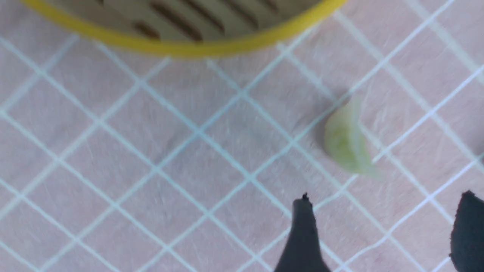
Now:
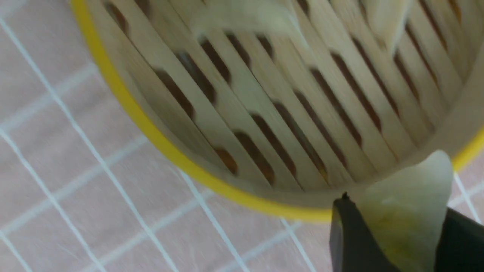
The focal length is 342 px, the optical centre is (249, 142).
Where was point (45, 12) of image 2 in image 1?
out of view
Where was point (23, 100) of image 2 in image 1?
out of view
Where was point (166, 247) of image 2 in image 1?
[136, 145]
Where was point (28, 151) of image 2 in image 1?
out of view
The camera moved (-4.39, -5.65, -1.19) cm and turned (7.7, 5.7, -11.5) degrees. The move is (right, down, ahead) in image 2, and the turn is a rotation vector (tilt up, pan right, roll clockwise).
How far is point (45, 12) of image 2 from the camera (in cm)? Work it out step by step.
Same point in image 1: out of view, so can't triangulate
Depth ≈ 20.1 cm
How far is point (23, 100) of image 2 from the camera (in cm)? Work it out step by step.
Same point in image 1: out of view, so can't triangulate
Depth ≈ 20.9 cm
